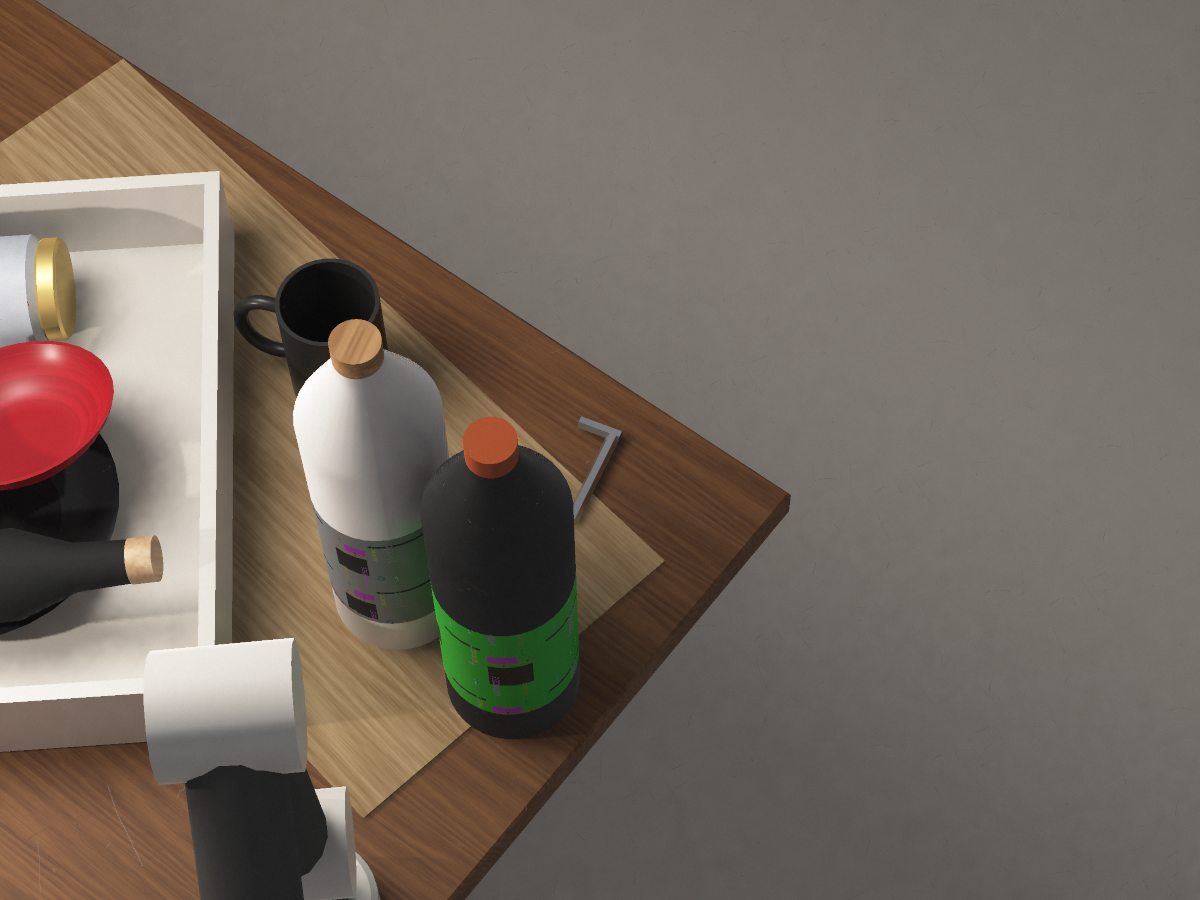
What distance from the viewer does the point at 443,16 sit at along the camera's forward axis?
2.942 meters

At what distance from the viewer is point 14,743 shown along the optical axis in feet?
5.039

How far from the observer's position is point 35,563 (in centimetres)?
150.9

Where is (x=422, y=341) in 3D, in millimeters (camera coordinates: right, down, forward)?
(-127, -77, 1700)

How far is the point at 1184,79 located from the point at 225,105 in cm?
116.0

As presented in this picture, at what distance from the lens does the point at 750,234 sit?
277.5cm

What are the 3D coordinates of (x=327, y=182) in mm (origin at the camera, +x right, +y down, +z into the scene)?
(-322, -316, 2818)

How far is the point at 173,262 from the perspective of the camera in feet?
5.684

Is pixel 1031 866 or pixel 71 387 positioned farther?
pixel 1031 866

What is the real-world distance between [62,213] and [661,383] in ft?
3.549

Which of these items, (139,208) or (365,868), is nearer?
(365,868)

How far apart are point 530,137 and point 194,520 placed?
1307 mm

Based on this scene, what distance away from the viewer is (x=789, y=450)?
263.0cm

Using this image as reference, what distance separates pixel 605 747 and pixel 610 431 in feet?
2.838

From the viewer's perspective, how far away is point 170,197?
168.9 centimetres

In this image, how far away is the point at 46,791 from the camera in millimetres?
1534

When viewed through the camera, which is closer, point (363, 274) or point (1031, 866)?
point (363, 274)
